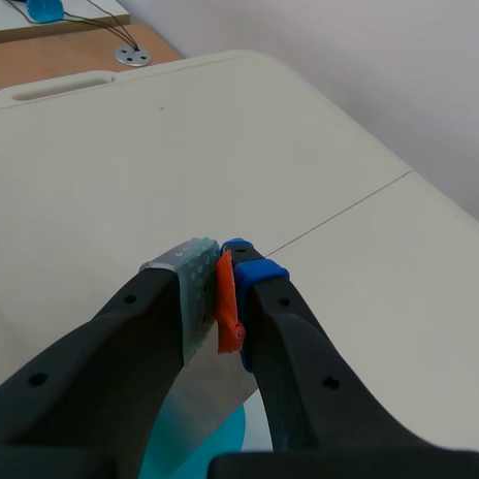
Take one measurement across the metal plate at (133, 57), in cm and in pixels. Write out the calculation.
Real span ≈ 7.4 cm
Opposite edges: (114, 52), (151, 60)
Span in the image = sqrt((151 - 114)^2 + (60 - 52)^2) = 38 px
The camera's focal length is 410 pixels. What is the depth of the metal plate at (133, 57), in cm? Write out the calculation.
Depth = focal length * real span / span in the image = 410 * 7.4 / 38 = 79.8 cm
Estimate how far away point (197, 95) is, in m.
0.438
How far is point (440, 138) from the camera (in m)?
0.551
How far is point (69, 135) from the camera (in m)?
0.359
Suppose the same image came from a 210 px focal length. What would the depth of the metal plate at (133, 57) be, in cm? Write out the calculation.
Depth = focal length * real span / span in the image = 210 * 7.4 / 38 = 40.9 cm
